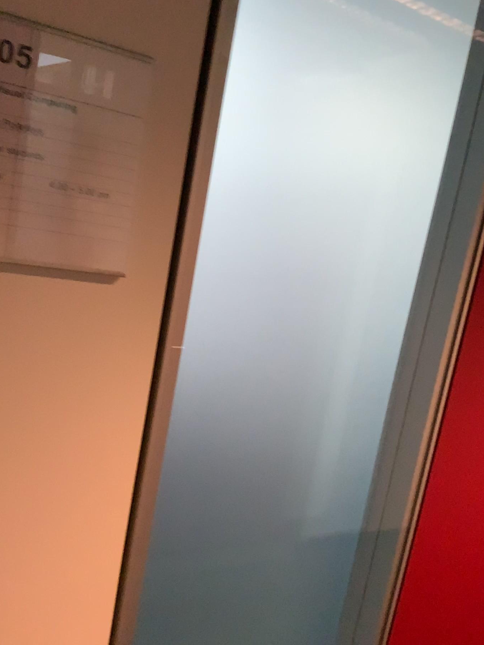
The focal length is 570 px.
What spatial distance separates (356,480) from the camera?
98cm

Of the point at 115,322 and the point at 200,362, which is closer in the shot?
the point at 115,322

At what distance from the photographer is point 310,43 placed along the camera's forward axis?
743 millimetres

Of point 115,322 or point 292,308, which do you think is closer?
point 115,322

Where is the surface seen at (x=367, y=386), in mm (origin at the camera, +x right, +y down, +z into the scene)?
(207, 106, 952)

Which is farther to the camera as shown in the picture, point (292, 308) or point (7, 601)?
point (292, 308)

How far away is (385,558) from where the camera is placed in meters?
0.93

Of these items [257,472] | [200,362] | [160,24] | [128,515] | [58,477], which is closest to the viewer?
[160,24]

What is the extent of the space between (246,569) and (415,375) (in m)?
0.40

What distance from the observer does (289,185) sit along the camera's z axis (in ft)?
2.57

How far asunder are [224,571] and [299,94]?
708 millimetres

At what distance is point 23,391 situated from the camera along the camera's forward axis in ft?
1.88

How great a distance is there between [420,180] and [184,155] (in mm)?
459

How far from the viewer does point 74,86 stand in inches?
20.8

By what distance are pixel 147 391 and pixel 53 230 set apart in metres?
0.21

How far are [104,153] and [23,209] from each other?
0.10 metres

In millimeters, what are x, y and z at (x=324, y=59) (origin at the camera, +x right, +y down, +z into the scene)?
(110, -353, 762)

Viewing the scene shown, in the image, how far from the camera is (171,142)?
0.59 metres

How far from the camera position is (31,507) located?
608mm

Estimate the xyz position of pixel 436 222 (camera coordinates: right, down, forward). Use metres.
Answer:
(0.30, -0.15, 0.88)

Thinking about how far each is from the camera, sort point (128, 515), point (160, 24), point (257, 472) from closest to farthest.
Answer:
point (160, 24) < point (128, 515) < point (257, 472)

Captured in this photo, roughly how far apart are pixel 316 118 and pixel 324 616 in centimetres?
84

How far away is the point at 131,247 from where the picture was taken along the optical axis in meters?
0.59
